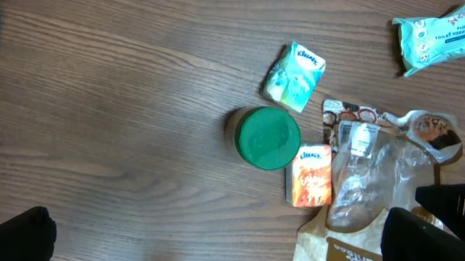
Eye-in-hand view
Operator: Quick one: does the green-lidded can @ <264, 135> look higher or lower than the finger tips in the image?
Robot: The green-lidded can @ <264, 135> is higher in the image.
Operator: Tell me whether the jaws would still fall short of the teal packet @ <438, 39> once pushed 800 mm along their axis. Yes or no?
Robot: no
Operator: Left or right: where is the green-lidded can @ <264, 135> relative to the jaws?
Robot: Right.
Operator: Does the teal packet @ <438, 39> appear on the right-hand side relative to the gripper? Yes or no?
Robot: yes
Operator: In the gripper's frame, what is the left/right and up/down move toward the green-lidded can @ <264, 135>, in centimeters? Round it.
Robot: Move the gripper 6 cm to the right and 8 cm down.
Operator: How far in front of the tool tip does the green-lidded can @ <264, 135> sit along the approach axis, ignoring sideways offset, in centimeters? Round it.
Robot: The green-lidded can @ <264, 135> is 20 cm ahead.
